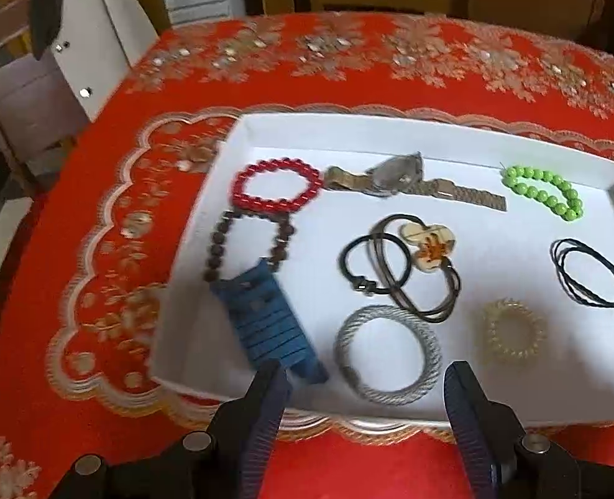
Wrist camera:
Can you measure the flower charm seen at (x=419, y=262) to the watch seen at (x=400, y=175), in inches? Roughly 2.6 in in a straight line.
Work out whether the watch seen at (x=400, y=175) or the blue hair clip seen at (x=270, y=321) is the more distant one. It would be the watch.
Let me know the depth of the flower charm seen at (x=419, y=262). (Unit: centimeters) Around 23.1 cm.
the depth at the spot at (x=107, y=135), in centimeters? Roughly 35.4 cm from the viewpoint.
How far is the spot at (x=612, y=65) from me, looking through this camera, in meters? Close to 0.402 m.
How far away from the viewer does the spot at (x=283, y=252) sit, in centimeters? Maybe 24.7 cm.
